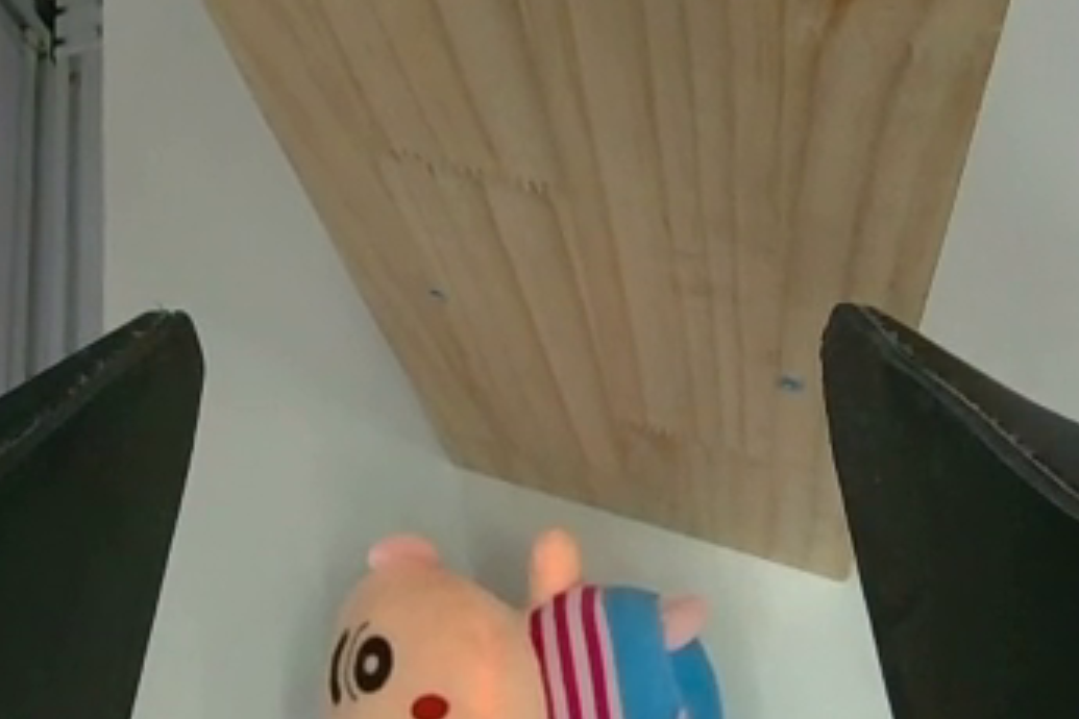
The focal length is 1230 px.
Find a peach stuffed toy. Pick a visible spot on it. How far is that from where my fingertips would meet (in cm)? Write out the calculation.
Where the fingertips would meet: at (505, 340), depth ~ 14.9 cm
Peach stuffed toy: at (476, 711), depth ~ 48.1 cm
Ahead = object depth - fingertip depth = 48.1 - 14.9 = 33.2 cm
Right of the fingertips ~ -0.9 cm
Down from the fingertips ~ 18.9 cm
Straight-line distance = sqrt(ahead**2 + right**2 + down**2) = sqrt(33.2**2 + (-0.9)**2 + 18.9**2) = 38.2 cm
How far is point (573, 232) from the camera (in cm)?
37.3
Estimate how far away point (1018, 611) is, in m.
0.090
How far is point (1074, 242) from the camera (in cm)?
63.9
